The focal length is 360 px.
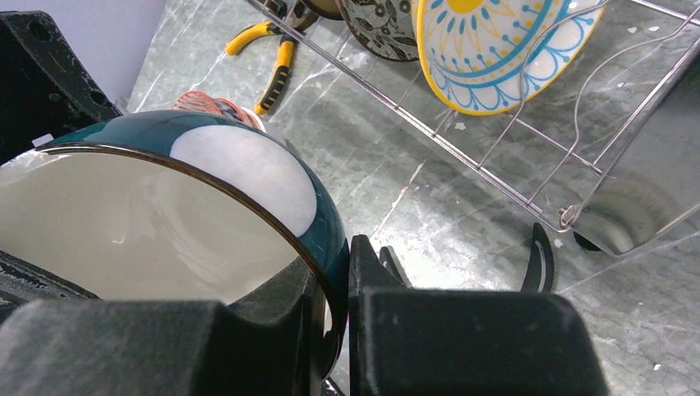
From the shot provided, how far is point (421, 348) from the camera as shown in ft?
0.103

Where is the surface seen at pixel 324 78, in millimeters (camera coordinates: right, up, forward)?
(-32, 120, 364)

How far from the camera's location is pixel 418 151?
0.998 feet

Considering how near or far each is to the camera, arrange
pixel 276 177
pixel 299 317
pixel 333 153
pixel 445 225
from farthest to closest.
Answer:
pixel 333 153 → pixel 445 225 → pixel 276 177 → pixel 299 317

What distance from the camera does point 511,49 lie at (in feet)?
0.674

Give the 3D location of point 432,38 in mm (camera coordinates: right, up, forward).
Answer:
(38, 79, 178)

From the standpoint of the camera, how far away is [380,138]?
32.5 centimetres

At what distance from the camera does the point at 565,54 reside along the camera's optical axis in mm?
210

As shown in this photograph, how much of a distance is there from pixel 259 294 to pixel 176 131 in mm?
52

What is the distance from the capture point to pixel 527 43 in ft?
0.677

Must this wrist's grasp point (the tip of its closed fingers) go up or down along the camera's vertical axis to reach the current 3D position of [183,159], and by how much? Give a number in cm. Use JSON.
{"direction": "up", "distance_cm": 2.8}

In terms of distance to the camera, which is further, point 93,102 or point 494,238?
point 494,238

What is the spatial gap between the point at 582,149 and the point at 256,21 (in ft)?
1.238

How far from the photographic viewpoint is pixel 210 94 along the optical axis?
1.537 feet

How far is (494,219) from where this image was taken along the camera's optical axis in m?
0.267

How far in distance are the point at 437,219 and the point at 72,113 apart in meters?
0.240

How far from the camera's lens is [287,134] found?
15.29 inches

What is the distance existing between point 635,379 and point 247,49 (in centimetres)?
47.3

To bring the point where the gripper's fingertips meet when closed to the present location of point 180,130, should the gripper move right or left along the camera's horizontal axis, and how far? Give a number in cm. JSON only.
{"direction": "left", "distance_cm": 4.4}

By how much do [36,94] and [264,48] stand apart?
0.975 feet

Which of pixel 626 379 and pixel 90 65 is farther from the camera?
pixel 90 65

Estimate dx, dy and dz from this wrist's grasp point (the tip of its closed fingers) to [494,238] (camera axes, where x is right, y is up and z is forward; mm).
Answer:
(108, -13, 117)

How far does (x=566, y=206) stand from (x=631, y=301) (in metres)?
0.068

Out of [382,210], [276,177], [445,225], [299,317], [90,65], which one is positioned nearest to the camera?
[299,317]

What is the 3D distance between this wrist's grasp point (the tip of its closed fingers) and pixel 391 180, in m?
0.174

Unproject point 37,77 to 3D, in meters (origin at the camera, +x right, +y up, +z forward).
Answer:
(-0.133, 0.049, 0.148)
